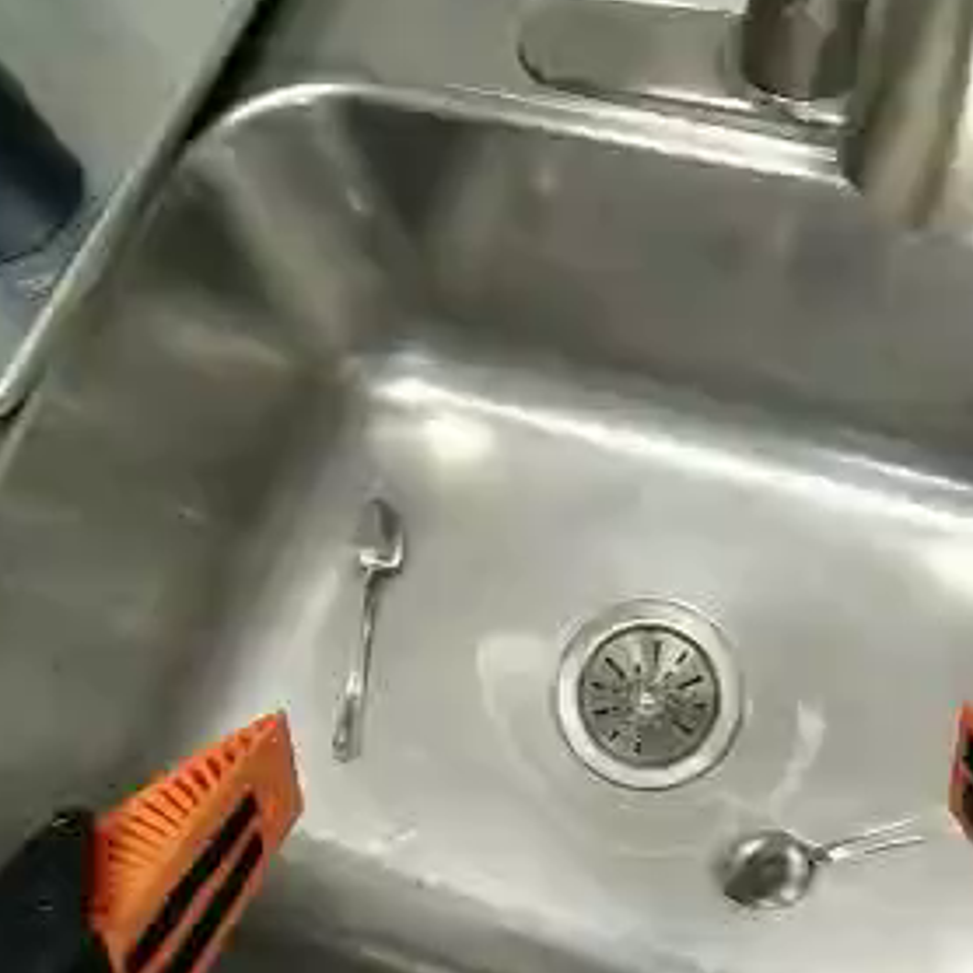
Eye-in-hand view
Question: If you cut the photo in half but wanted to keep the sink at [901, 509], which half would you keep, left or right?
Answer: Right

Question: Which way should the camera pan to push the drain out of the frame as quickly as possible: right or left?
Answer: Left

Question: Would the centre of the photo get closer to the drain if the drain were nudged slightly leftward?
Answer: Yes

